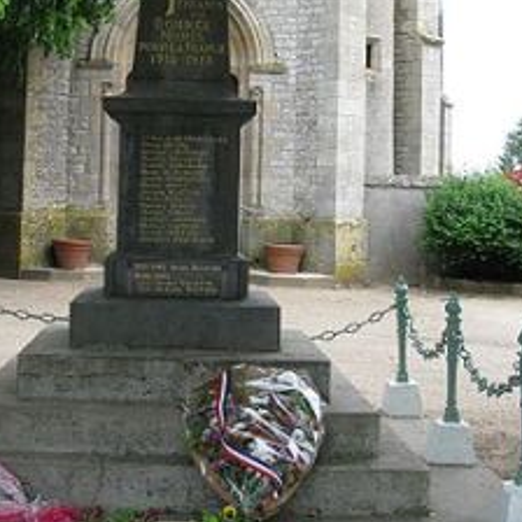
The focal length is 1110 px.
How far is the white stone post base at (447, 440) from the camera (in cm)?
671.5
